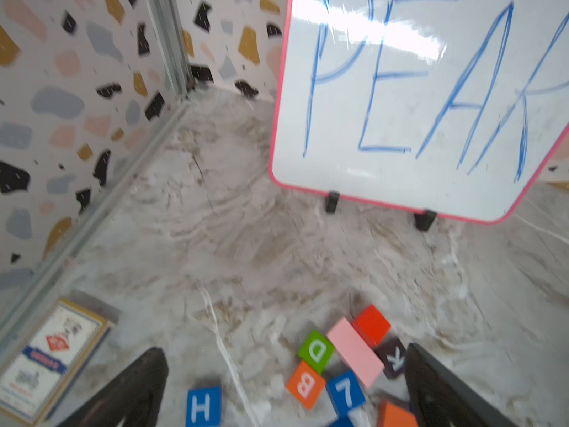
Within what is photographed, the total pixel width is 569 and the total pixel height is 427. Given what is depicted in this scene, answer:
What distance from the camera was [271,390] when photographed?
0.23m

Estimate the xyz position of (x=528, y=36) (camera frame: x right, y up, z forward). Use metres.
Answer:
(0.248, 0.168, 0.250)

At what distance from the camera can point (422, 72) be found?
0.885 feet

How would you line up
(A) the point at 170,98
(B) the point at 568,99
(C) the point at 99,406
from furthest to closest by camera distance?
(A) the point at 170,98, (B) the point at 568,99, (C) the point at 99,406

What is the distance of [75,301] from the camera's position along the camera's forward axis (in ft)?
0.85

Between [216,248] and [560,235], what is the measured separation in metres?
0.53

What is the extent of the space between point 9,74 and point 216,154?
0.22 m

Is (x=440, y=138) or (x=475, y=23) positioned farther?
(x=440, y=138)

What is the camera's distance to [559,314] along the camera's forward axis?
30.9cm

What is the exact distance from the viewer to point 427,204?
33.8cm

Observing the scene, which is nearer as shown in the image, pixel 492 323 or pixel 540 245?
pixel 492 323

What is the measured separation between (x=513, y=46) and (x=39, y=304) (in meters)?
0.58

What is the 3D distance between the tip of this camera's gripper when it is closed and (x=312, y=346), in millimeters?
172

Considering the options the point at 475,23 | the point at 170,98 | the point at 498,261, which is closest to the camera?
the point at 475,23

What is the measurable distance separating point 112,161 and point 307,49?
13.42 inches

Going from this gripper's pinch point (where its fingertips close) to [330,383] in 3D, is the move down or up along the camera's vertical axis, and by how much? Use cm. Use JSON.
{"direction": "down", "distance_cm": 10.3}

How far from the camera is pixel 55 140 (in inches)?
12.01

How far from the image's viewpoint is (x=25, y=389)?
20.4 cm

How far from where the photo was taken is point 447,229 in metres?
0.36

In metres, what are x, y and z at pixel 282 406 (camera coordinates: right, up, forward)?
(-0.002, -0.178, 0.229)

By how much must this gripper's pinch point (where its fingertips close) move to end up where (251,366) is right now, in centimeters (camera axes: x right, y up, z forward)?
(-3.4, -9.5, 15.1)

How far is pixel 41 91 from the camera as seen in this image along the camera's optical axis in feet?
0.91

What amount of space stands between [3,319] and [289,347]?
320mm

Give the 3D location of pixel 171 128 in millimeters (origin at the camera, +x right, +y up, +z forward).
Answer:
(-189, 132, 405)

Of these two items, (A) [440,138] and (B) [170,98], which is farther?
(B) [170,98]

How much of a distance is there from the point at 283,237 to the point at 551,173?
0.52 meters

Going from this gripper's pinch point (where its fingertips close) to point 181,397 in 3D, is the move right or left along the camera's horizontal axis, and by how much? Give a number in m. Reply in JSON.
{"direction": "left", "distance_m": 0.100}
